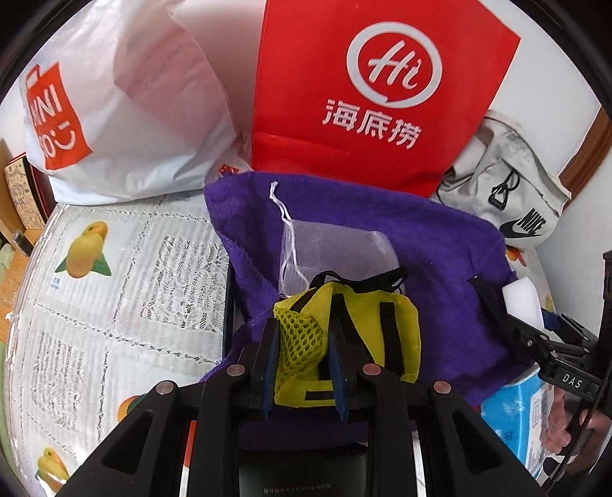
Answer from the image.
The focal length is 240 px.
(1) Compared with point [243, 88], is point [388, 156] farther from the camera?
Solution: yes
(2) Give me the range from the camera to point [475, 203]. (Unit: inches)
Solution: approx. 9.9in
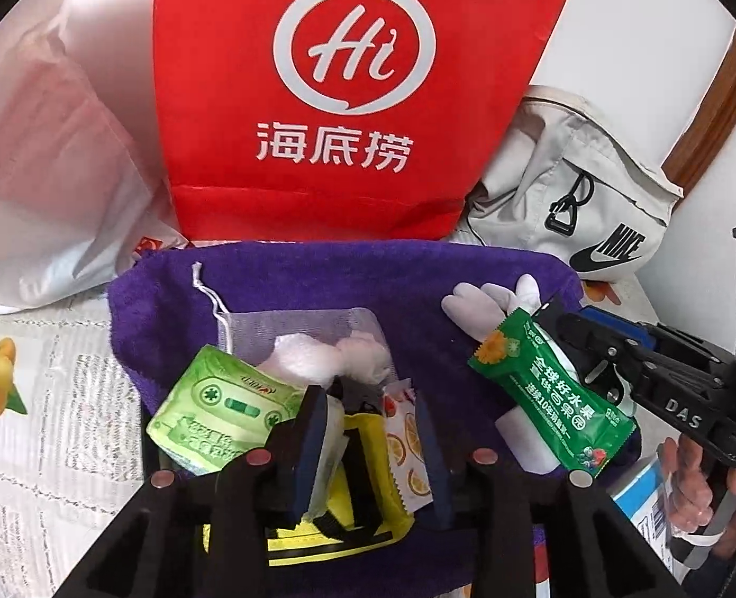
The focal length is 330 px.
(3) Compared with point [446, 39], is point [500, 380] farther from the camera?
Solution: yes
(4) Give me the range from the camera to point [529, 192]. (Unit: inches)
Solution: approx. 10.1in
